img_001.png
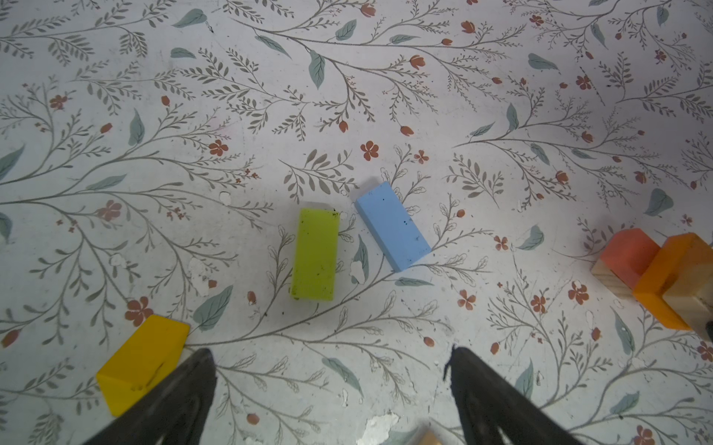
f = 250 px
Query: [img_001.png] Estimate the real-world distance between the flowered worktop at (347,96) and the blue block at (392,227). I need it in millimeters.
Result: 124 millimetres
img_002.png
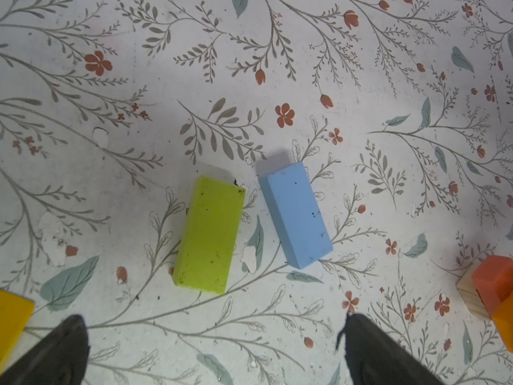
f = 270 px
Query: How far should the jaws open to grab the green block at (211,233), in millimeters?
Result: 32 millimetres
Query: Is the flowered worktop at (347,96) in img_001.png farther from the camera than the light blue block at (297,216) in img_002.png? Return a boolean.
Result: true
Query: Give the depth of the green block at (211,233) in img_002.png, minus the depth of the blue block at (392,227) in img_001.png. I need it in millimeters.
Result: -26 millimetres
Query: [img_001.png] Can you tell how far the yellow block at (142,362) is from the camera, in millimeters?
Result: 149 millimetres
